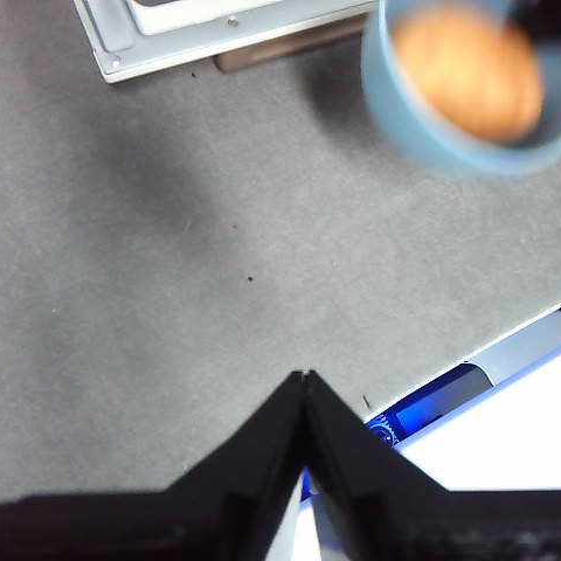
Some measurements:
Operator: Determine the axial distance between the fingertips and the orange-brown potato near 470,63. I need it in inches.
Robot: It's 7.2 inches.
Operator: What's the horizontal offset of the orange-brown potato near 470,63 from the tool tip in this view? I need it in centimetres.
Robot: Estimate: 8.3 centimetres right.
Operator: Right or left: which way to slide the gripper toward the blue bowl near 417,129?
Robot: The blue bowl near 417,129? right.
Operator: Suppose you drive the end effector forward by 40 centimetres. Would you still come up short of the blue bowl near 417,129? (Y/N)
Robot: N
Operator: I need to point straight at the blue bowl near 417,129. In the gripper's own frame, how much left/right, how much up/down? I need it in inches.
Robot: Go 2.2 inches right and 2.0 inches up.
